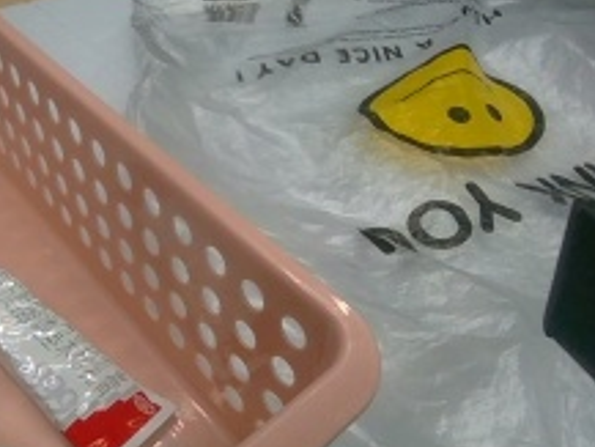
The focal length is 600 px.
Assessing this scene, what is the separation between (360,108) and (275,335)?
0.23 m

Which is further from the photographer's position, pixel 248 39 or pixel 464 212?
pixel 248 39

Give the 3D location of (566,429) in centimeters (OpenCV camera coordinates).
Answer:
(9.3, 7.2, 21.6)

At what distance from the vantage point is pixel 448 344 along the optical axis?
236mm

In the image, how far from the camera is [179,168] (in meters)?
0.16

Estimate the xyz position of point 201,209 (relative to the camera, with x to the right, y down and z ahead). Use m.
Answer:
(-0.025, -0.004, 0.154)

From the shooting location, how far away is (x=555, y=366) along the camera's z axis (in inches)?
9.28

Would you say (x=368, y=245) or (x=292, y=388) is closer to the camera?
(x=292, y=388)

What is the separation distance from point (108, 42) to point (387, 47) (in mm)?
184

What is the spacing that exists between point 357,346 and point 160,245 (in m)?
0.08

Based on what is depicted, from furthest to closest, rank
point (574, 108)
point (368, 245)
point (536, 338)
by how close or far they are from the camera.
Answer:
point (574, 108) → point (368, 245) → point (536, 338)

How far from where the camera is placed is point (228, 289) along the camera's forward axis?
0.16 m

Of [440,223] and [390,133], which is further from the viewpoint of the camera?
[390,133]

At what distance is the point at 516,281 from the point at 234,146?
150mm

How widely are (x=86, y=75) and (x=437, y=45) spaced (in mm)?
233

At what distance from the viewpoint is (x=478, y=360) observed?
0.23m

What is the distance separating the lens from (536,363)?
235 millimetres

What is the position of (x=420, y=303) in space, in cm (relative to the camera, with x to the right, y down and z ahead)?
(5.0, 3.3, 25.0)

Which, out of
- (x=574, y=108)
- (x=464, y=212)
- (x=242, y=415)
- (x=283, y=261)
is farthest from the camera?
(x=574, y=108)

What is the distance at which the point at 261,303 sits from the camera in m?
0.15

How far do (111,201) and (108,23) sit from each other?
25.7cm

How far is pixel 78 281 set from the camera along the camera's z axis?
231 mm

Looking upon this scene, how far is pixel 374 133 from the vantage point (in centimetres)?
33.6
